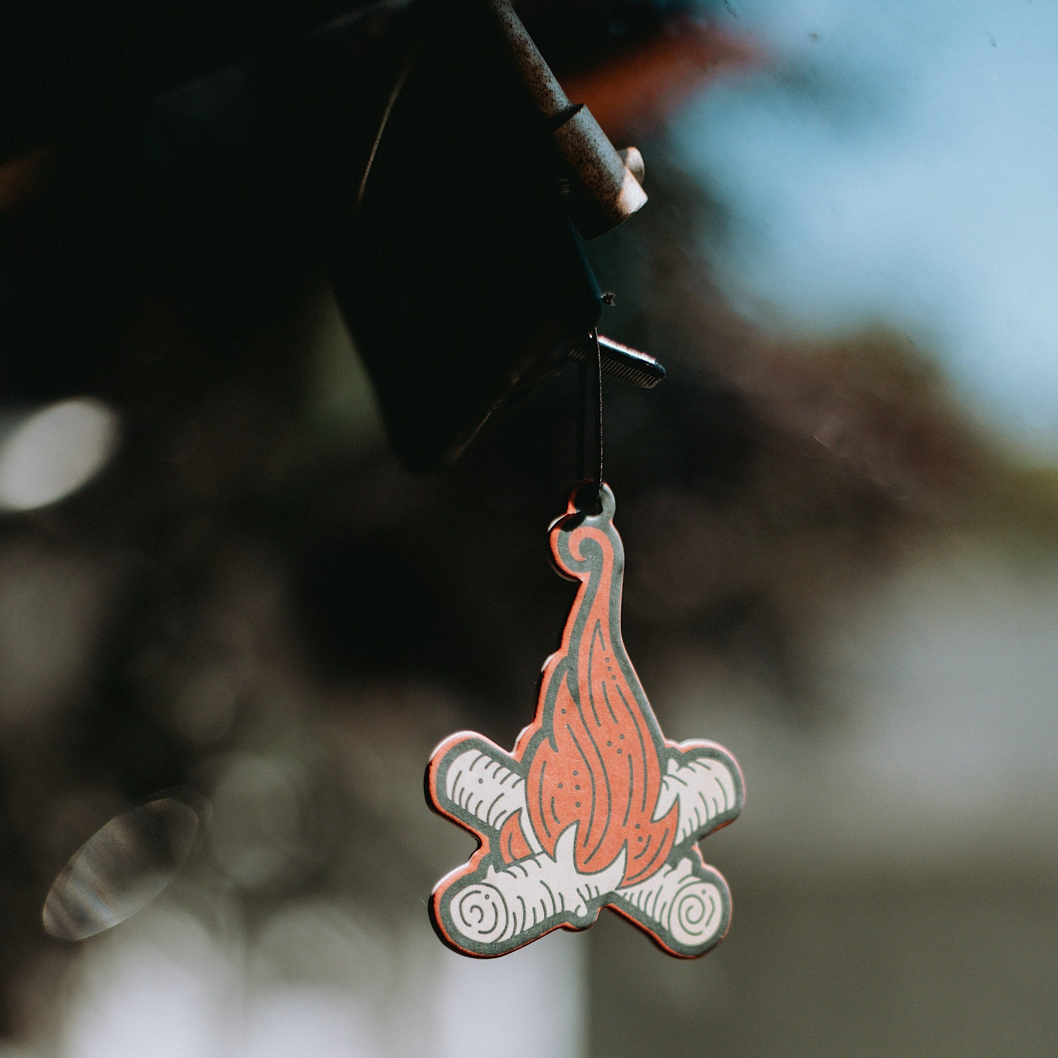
the campfire-shaped air freshener real width (m):
0.06
the campfire-shaped air freshener len (m):
0.09
max dimension of the black hanging string seen at (583,417) (m):
0.04
